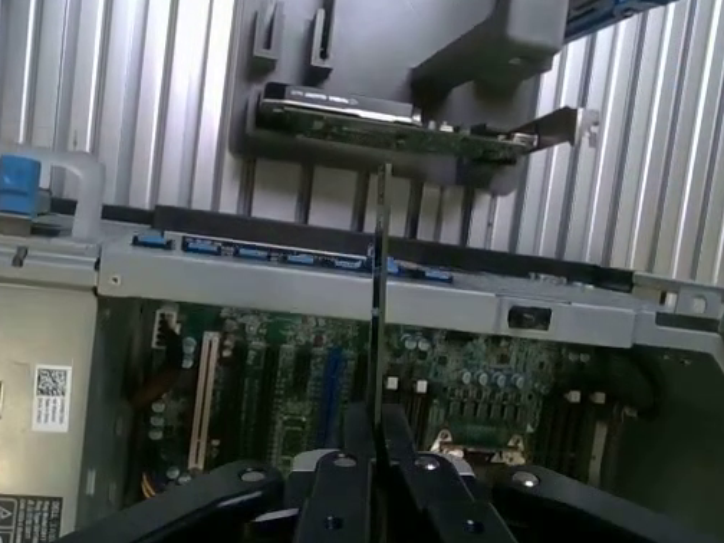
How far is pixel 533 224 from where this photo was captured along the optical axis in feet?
1.415

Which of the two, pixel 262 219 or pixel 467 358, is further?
pixel 467 358

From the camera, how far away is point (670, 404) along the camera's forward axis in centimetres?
38.0

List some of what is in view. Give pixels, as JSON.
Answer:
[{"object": "ram", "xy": [377, 300]}]

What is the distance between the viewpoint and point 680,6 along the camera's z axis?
0.445 meters

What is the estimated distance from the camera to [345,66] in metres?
0.374

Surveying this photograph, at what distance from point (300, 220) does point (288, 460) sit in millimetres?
164

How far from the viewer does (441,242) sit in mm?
413

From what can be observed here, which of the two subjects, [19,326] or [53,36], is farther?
[53,36]

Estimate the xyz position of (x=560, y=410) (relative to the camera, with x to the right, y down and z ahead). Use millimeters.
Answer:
(146, 102, 427)

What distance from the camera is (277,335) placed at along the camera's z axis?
37.4cm

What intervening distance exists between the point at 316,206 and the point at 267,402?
0.136m

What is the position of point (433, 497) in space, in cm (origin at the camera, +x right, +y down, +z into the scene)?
(1.2, 3.9, 9.8)

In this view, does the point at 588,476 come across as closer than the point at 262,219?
No

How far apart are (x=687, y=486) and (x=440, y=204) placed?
0.236m

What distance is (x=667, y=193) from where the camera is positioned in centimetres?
45.6

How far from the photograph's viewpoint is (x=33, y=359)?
0.202 metres

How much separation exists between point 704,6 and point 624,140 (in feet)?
0.406
